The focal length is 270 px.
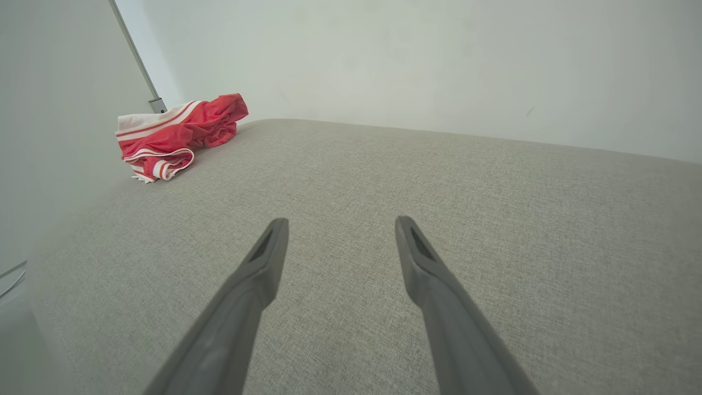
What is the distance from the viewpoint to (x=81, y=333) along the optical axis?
0.212 metres

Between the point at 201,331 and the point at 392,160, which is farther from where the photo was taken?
the point at 392,160

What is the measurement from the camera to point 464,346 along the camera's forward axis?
62 millimetres

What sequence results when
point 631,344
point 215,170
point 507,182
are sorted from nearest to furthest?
1. point 631,344
2. point 507,182
3. point 215,170

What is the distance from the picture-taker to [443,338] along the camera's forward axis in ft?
0.221

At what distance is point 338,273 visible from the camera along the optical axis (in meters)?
0.198

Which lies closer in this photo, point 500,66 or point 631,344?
point 631,344

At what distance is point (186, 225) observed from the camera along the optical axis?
28.5 cm

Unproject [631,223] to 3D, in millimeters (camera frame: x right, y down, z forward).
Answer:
(206, 4, 188)

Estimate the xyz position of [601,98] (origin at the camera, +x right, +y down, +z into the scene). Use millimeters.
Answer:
(381, -182, 391)

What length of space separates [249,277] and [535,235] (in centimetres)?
19.9

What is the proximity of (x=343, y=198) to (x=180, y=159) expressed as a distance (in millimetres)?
306

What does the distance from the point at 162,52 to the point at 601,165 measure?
122.9 centimetres

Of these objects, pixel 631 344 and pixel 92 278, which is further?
pixel 92 278

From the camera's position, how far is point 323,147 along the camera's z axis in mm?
378

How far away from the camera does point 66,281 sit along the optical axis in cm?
26.4

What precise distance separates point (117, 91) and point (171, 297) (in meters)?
1.021

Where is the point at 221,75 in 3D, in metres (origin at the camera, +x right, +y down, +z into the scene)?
(-0.402, -0.436, 0.809)

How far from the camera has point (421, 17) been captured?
46.5cm

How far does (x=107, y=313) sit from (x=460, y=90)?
587 mm

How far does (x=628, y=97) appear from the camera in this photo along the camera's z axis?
37.4 centimetres

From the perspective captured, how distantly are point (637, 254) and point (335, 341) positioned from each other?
20.4 centimetres

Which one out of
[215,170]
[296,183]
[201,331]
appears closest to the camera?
[201,331]
